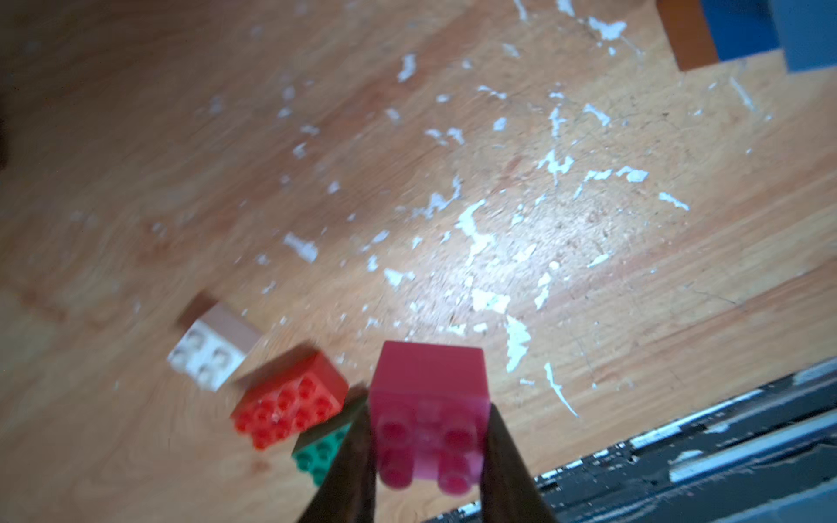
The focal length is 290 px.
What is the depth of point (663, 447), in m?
0.218
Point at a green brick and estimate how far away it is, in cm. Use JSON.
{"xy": [321, 451], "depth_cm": 18.8}
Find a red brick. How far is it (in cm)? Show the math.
Location: (290, 402)
Endpoints: (275, 376), (304, 430)
Apparent size = sqrt((304 - 275)**2 + (430 - 376)**2) = 61 px
True size ~ 3.6 cm
Distance from the camera = focal length * true size / apparent size = 290 * 3.6 / 61 = 17.1 cm
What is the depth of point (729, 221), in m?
0.160
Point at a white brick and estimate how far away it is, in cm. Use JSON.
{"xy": [207, 352], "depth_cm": 16.2}
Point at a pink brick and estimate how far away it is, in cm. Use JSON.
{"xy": [428, 408], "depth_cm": 8.1}
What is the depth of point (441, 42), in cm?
13.1
